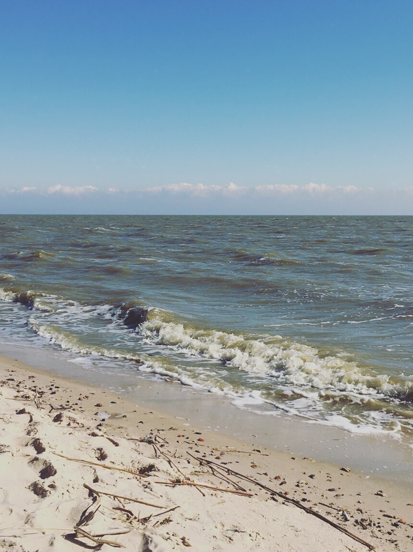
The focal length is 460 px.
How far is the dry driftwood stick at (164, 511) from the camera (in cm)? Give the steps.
Opposite edges: (140, 522), (178, 505)
Real size ≈ 30.8 cm
Apparent size = sqrt((178 - 140)^2 + (522 - 505)^2) = 42 px
Distance = focal length * real size / apparent size = 460 * 30.8 / 42 = 337.3 cm
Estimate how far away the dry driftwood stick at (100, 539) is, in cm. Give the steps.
Opposite edges: (73, 528), (121, 547)
Real size ≈ 34.2 cm
Apparent size = sqrt((121 - 73)^2 + (547 - 528)^2) = 52 px
Distance = focal length * real size / apparent size = 460 * 34.2 / 52 = 302.5 cm
